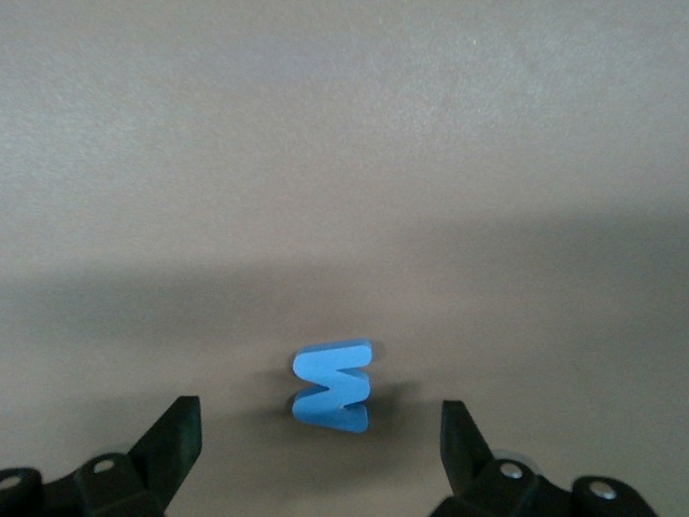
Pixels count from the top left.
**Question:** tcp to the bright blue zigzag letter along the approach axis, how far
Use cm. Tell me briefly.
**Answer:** 0.6 cm.

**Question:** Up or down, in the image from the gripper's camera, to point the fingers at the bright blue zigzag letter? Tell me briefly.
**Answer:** Up, in the camera frame.

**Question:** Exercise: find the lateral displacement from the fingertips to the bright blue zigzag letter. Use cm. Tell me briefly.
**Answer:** 0.4 cm to the right, more or less.

